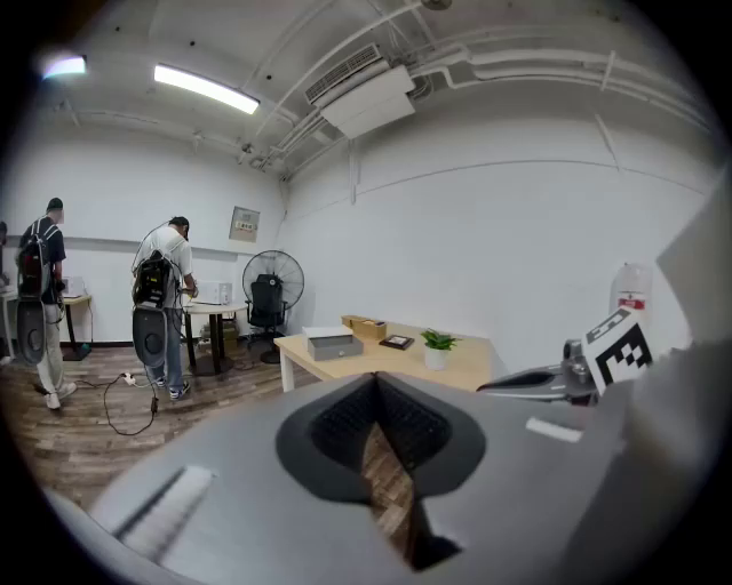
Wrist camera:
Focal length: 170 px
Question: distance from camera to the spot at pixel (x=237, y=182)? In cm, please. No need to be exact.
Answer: 218

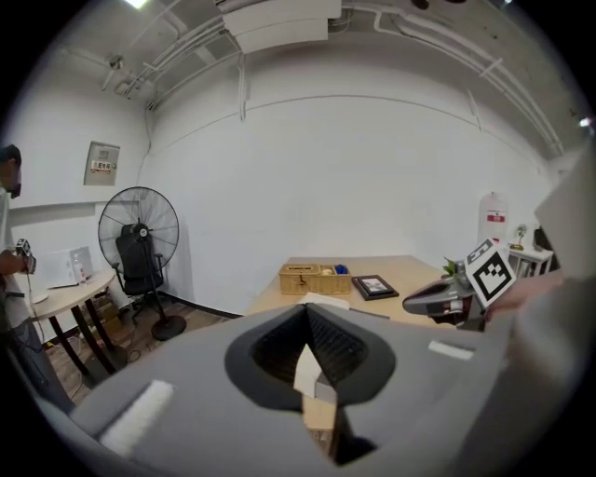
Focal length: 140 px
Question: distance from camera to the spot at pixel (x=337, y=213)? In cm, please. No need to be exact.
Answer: 103

